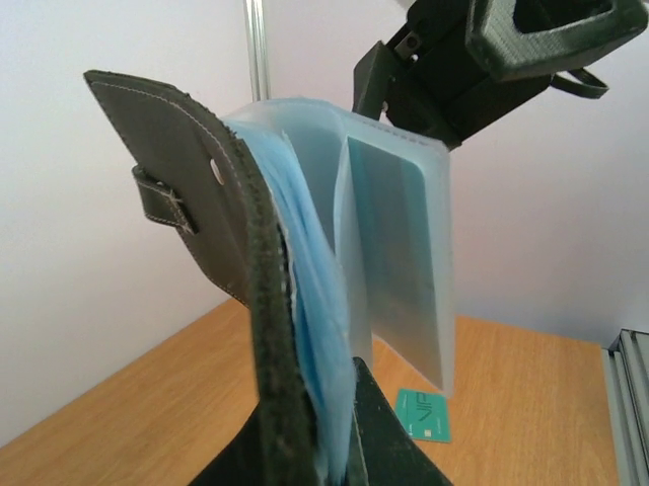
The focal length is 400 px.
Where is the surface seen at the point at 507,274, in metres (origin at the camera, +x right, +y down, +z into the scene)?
(0.352, 0.066, 0.746)

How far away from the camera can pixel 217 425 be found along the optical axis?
541 mm

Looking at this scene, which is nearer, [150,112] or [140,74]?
[150,112]

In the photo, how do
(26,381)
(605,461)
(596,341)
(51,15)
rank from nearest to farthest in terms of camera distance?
(605,461) < (51,15) < (26,381) < (596,341)

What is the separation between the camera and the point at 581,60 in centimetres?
13.3

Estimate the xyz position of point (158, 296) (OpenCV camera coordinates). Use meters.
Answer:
(-0.296, 0.102, 0.720)

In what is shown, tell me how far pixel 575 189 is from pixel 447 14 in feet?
1.960

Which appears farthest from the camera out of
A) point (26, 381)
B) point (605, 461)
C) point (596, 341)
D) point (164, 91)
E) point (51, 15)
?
point (596, 341)

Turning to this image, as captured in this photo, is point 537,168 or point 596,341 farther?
point 596,341

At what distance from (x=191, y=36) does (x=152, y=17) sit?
80 mm

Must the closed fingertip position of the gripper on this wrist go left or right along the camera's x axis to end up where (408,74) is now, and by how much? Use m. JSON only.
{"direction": "right", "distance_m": 0.042}

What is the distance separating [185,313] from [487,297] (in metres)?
0.596

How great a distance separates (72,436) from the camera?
53.6cm

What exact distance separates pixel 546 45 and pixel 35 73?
60.1 centimetres

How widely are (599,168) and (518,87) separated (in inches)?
22.47

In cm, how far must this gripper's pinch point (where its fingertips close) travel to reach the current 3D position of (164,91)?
8.1

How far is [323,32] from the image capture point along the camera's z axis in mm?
772

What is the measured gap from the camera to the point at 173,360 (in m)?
0.681

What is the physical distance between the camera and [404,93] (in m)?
0.190

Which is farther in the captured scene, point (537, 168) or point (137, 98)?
point (537, 168)

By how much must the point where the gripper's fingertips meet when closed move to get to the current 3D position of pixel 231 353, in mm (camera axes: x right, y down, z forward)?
(-158, 166, 599)

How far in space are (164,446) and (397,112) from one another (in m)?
0.518

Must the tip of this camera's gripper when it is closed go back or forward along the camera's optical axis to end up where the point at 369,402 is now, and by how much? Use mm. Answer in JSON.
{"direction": "back", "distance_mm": 24}

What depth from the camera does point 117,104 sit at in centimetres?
11.3

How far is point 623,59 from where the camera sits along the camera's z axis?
570 millimetres

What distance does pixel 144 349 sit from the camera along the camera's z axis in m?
0.709

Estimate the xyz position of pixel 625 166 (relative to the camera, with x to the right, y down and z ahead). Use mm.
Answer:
(471, -114, 609)
